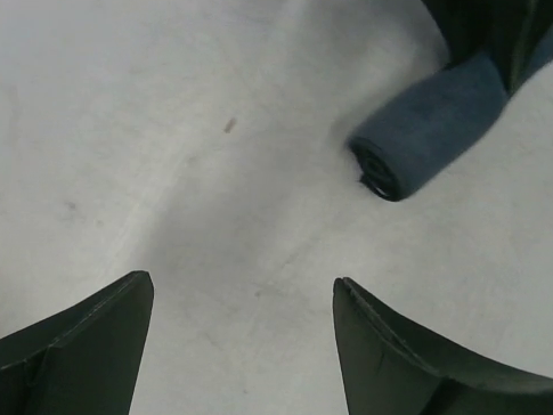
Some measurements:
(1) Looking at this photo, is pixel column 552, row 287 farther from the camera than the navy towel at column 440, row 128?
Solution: Yes.
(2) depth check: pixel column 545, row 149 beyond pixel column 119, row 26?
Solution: Yes.
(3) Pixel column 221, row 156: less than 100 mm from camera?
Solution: No.
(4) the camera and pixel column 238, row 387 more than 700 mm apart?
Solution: No.
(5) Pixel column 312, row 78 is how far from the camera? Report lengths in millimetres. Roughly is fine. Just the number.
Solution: 328
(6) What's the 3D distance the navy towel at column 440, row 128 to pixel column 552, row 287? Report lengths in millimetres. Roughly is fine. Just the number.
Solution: 183
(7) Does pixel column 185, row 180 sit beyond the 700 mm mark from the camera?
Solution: No.
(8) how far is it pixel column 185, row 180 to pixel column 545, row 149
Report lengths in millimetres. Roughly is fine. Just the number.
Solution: 279
